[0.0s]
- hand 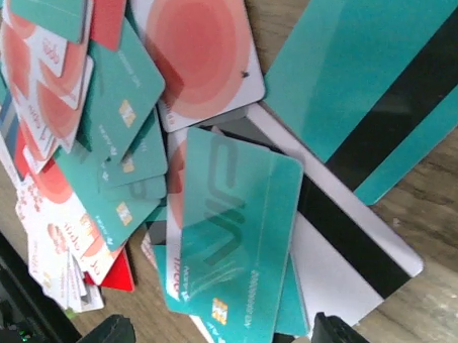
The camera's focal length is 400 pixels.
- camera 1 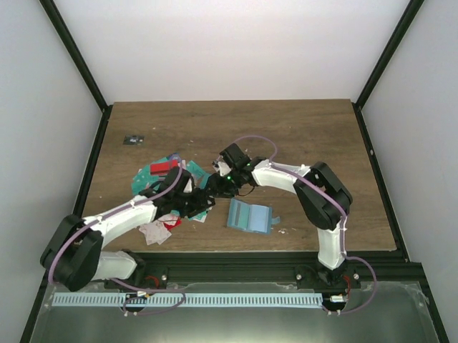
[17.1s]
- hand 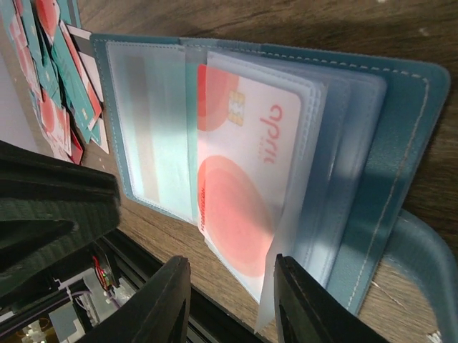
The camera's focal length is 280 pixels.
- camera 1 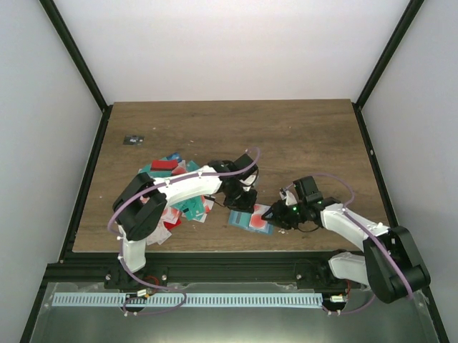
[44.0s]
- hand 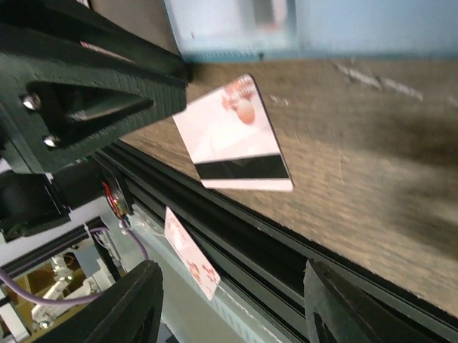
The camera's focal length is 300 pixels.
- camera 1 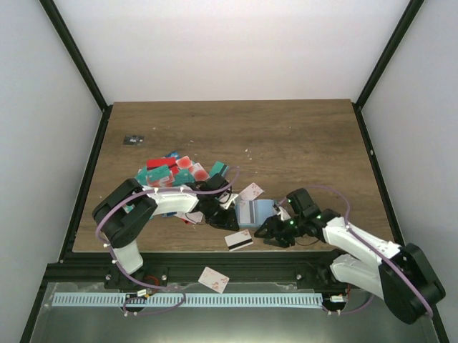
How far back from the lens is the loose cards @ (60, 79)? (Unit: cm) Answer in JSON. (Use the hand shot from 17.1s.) {"estimate_cm": 29.5}
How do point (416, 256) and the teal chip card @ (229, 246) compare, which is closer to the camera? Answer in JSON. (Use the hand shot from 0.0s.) {"estimate": "point (416, 256)"}
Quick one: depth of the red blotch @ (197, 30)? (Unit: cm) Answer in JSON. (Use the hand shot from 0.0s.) {"estimate_cm": 14.5}
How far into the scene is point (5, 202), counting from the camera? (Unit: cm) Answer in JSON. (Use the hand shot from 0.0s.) {"estimate_cm": 35.1}
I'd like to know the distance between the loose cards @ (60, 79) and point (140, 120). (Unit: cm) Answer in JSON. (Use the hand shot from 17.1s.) {"estimate_cm": 20.5}
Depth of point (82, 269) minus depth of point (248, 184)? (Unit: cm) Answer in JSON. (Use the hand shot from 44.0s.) {"estimate_cm": 119.7}
